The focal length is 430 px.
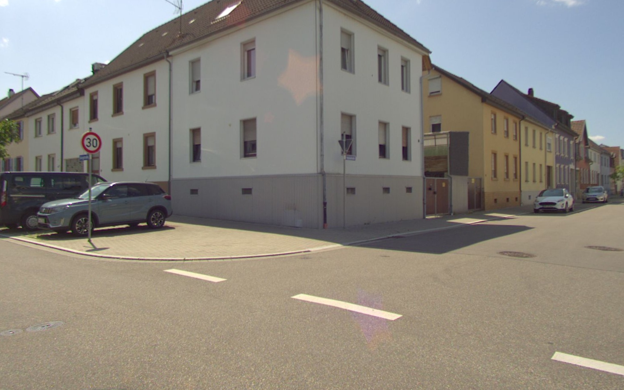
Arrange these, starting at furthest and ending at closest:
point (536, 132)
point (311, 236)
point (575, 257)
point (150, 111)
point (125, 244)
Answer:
point (536, 132) → point (150, 111) → point (311, 236) → point (125, 244) → point (575, 257)

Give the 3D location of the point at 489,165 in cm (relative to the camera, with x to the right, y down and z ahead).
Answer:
(1138, -184, 2821)

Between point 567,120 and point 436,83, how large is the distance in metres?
30.2

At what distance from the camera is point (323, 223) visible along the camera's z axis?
47.5 ft

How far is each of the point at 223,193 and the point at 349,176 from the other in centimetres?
526

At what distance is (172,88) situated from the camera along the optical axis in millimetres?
19727

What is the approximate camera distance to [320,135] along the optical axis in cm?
1445

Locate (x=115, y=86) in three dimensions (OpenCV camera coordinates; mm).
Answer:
(-11127, -5941, 23240)

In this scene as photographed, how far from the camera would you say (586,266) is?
8.69m

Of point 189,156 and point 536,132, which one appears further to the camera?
point 536,132

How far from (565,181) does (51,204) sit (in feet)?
166

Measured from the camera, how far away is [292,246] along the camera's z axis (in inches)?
436

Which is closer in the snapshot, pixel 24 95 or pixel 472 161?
pixel 472 161

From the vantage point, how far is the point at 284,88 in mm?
15224

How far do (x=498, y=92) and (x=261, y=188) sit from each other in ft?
130

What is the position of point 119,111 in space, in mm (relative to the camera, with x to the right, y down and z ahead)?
(-11069, -4639, 23624)

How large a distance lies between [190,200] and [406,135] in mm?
10232

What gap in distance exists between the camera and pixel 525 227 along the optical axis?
57.4 ft

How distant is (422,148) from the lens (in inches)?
807

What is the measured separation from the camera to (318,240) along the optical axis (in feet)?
39.9

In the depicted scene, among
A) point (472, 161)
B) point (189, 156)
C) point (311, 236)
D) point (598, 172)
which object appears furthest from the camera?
point (598, 172)

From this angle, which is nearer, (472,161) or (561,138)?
(472,161)

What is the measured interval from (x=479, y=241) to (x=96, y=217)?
1130cm
